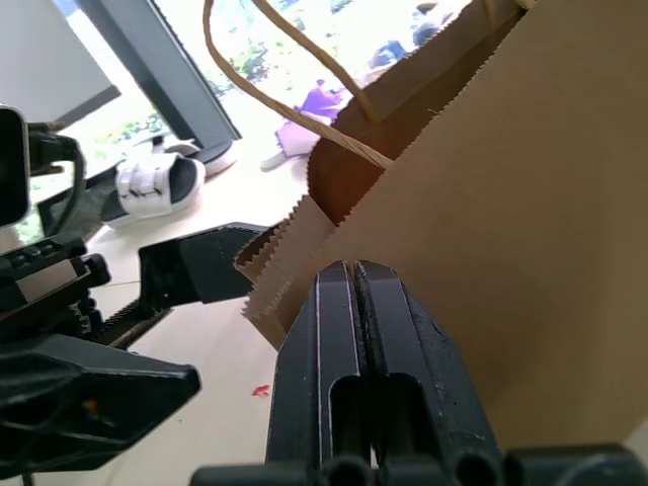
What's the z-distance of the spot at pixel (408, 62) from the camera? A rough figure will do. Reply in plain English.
The depth is 16 centimetres.
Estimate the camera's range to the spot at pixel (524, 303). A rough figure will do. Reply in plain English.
Somewhere near 10 centimetres.
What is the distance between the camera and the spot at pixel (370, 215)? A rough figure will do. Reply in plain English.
Around 10 centimetres.
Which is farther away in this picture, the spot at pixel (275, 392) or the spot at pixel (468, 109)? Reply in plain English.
That would be the spot at pixel (468, 109).
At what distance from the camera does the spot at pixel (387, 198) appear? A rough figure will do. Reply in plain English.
The depth is 10 centimetres.
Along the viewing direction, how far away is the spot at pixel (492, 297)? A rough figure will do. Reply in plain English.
Depth: 10 centimetres.
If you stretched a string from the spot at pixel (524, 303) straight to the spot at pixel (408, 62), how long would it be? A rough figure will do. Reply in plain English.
Roughly 10 centimetres in a straight line.
